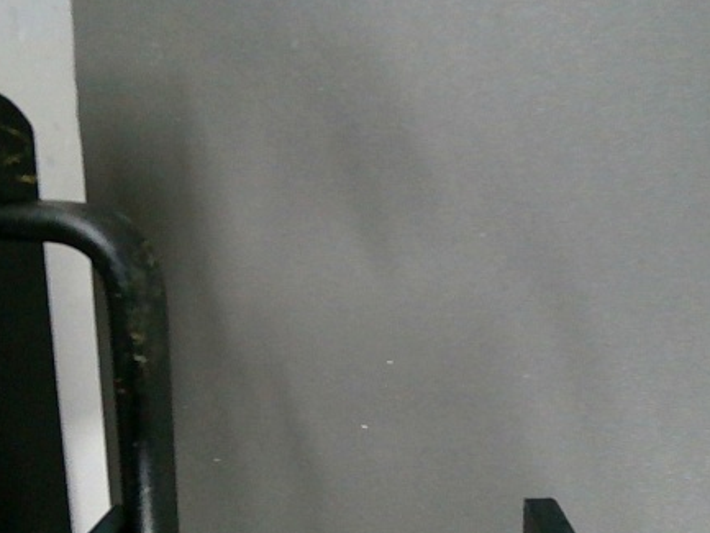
<question>what is distance of the black bar handle at [138, 427] to the camera</question>
<answer>approximately 13 centimeters</answer>
<question>what is distance of the spot at pixel [154, 333] to the camera</question>
<answer>approximately 13 centimeters</answer>
<question>what is distance of the spot at pixel [386, 400] to the camera</question>
<answer>approximately 28 centimeters</answer>
<question>what is distance of the spot at pixel [2, 307] to the camera</question>
<answer>approximately 14 centimeters</answer>
<question>what is distance of the spot at pixel [458, 77] to the camera</question>
<answer>approximately 25 centimeters</answer>
<question>what is distance of the spot at pixel [696, 343] to the camera</question>
<answer>approximately 25 centimeters</answer>
